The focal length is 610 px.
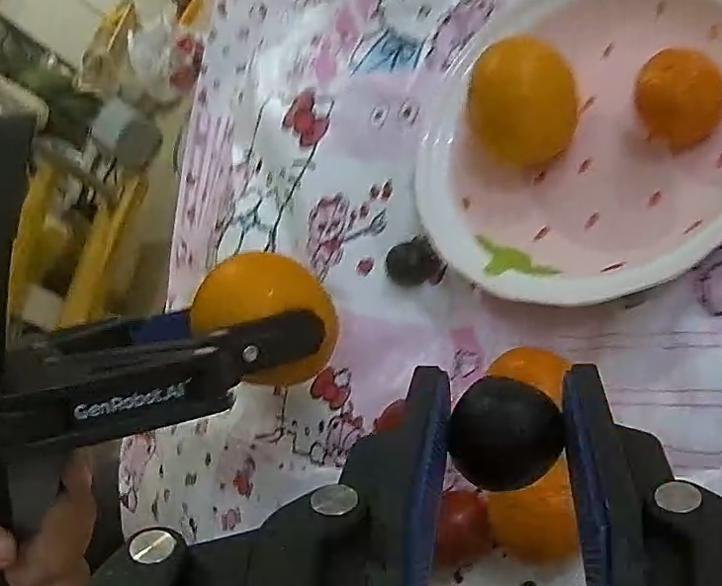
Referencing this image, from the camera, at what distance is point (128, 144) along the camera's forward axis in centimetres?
188.9

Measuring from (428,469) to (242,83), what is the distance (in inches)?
19.14

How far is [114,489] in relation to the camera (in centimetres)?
41.8

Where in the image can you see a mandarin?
[531, 366]

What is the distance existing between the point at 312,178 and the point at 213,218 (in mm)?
102

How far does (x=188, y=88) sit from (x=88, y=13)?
743 millimetres

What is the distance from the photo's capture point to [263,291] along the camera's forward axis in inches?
9.44

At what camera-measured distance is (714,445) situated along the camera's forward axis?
0.614 ft

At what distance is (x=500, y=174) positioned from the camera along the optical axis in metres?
0.306

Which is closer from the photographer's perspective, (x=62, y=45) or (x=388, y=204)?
(x=388, y=204)

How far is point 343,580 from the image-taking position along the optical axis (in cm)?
7.2

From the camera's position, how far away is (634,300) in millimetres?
230

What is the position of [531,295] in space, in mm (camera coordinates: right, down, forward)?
(69, 2, 242)

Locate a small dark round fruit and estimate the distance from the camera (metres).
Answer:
[506,435], 0.109 metres

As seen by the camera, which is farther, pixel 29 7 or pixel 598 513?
pixel 29 7

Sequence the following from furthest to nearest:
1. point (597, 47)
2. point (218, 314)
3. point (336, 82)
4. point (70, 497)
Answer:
1. point (336, 82)
2. point (597, 47)
3. point (218, 314)
4. point (70, 497)

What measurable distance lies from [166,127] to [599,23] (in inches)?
73.57

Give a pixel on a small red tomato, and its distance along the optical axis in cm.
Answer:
(465, 526), 23.4 cm

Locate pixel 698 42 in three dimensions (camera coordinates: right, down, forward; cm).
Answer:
(16.2, -12.3, 24.8)

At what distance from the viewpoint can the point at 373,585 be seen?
0.232 feet
